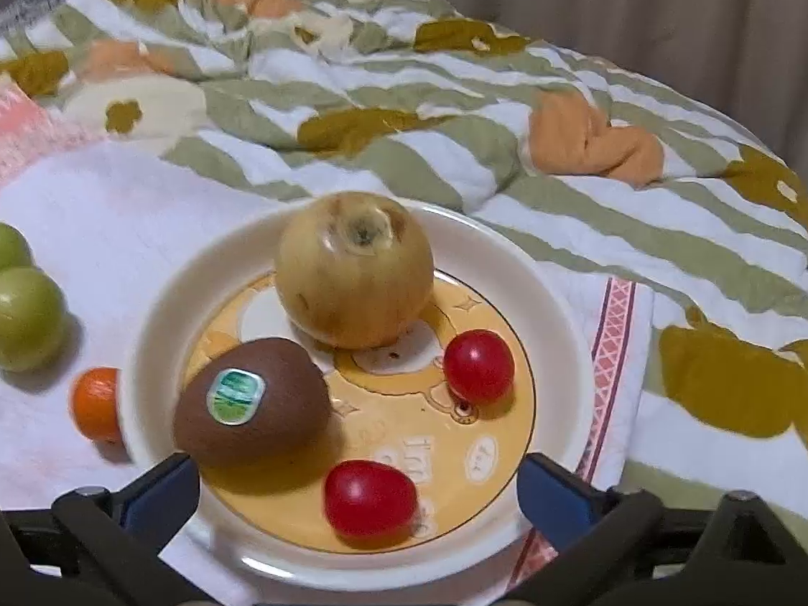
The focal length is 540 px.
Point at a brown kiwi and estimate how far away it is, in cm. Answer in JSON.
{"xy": [268, 405], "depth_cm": 18.6}
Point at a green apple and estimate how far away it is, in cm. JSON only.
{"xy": [21, 308], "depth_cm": 22.6}
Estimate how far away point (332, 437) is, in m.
0.226
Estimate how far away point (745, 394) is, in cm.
34.2
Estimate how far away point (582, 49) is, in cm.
108.6
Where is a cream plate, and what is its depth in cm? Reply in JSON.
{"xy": [476, 255], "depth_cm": 27.1}
